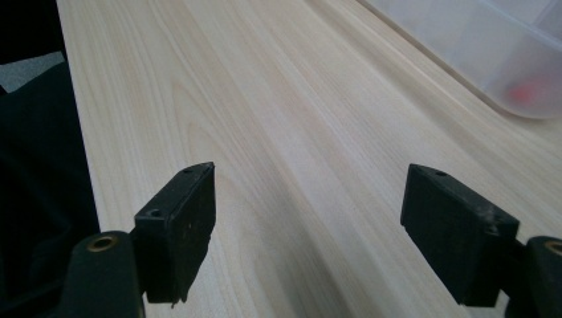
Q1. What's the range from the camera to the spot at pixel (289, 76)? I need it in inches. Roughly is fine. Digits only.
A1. 7

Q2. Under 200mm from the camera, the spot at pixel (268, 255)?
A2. yes

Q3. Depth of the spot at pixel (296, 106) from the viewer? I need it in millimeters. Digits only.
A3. 177

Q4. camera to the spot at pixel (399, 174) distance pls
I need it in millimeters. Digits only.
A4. 147

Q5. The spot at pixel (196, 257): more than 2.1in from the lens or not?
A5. yes

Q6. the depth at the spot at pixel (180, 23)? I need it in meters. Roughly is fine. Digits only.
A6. 0.24

